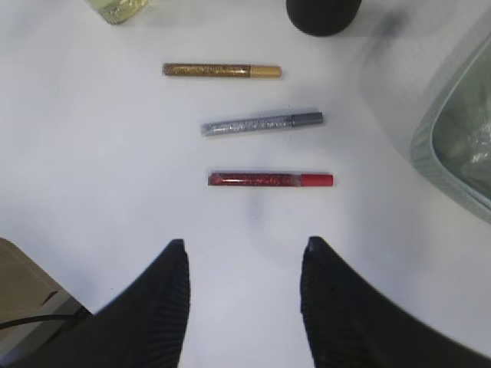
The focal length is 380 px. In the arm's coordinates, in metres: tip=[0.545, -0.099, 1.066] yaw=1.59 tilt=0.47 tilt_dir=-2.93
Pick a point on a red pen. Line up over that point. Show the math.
Red pen: pixel (270, 180)
Going straight down, the gripper lands at: (263, 201)
Error right in the picture ~ 0.006 m
Error up in the picture ~ 0.023 m
Picture right, in the arm's axes = (cos(yaw), sin(yaw)) = (cos(1.59), sin(1.59)) = (-0.019, 1.000)
Picture up, in the arm's axes = (-sin(yaw), cos(yaw)) = (-1.000, -0.019)
Move = error right * picture right + error up * picture up = 0.006 * (-0.019, 1.000) + 0.023 * (-1.000, -0.019) = (-0.023, 0.006) m
Target = tip + move = (0.545, -0.099) + (-0.023, 0.006) = (0.522, -0.093) m
Length of the move = sqrt((-0.023)**2 + 0.006**2) = 0.024 m
Already lined up (within 0.02 m)? 0.024 >= 0.02, so no
